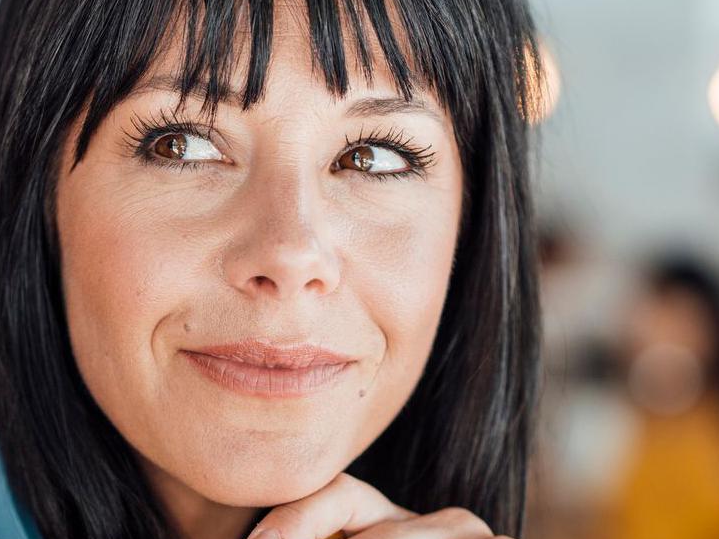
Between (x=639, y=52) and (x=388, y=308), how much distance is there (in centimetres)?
739

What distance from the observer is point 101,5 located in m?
0.94

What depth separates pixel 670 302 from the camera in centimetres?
377

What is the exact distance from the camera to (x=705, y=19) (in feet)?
25.4

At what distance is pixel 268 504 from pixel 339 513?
56 millimetres

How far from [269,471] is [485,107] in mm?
292

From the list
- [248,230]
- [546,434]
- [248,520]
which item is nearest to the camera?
[248,230]

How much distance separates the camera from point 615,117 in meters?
8.34

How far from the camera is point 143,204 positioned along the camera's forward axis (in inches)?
37.1

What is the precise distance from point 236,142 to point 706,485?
2747mm

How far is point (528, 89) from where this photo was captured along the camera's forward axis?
3.64 feet

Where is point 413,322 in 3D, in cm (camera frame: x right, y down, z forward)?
(3, 3, 100)

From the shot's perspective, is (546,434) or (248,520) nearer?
(248,520)

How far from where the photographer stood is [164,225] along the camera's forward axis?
934 millimetres

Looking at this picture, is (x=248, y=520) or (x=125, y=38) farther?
(x=248, y=520)

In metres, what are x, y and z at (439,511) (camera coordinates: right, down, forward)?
(0.05, 0.16, 1.02)

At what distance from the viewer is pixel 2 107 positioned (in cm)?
100

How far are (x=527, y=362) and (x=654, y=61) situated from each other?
7187 mm

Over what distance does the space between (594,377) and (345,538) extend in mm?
6406

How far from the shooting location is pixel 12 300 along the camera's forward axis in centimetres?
103

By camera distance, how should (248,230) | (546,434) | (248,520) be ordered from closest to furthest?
(248,230), (248,520), (546,434)

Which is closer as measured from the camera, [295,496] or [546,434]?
[295,496]

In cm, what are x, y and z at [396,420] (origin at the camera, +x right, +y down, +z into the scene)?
(3, 11, 119)
